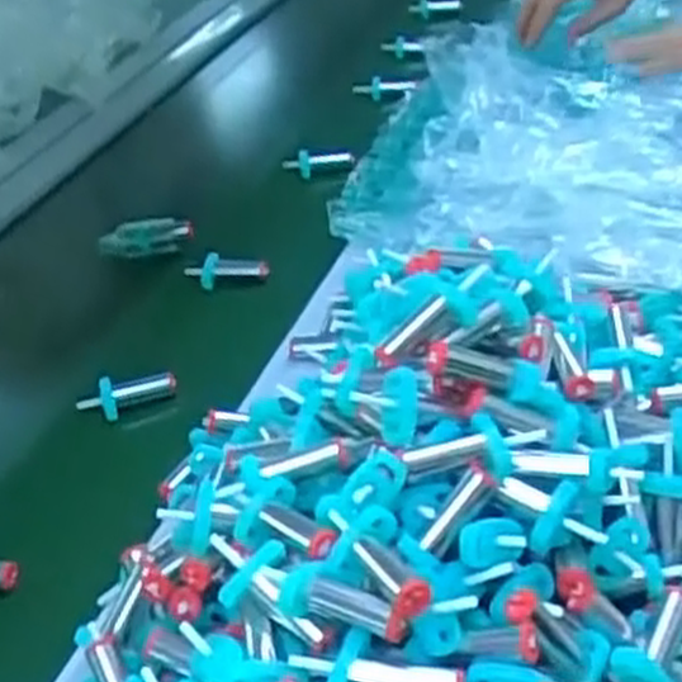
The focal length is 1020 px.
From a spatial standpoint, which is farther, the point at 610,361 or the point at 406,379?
the point at 610,361

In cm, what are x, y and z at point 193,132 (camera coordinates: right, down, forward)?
(-16.1, -22.7, 110.0)

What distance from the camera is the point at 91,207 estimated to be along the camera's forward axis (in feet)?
3.323

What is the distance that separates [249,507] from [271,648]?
60mm

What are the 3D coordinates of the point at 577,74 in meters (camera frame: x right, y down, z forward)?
(0.200, -0.226, 0.851)

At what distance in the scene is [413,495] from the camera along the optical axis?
41.0 centimetres

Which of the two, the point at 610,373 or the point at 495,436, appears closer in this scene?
the point at 495,436

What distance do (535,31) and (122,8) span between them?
504mm

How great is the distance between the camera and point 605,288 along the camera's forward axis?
0.594 meters

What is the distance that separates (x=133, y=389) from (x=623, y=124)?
0.341 m

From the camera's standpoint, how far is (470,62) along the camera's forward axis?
28.80 inches

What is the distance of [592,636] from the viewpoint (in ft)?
1.314

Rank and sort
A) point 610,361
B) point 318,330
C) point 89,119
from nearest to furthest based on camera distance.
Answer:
point 610,361, point 318,330, point 89,119

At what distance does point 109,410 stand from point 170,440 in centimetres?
4.2

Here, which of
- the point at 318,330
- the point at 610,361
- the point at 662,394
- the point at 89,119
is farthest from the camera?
the point at 89,119

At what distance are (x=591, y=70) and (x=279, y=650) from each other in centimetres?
61.8

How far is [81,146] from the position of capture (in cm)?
107.5

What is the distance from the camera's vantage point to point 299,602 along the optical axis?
15.01 inches

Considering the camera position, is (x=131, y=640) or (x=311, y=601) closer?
(x=311, y=601)

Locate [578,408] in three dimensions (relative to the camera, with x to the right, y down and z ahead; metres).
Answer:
(0.105, 0.030, 0.448)

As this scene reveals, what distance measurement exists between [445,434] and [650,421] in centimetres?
12.0

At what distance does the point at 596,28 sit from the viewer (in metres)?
0.881

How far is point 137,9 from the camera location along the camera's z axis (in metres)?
1.145
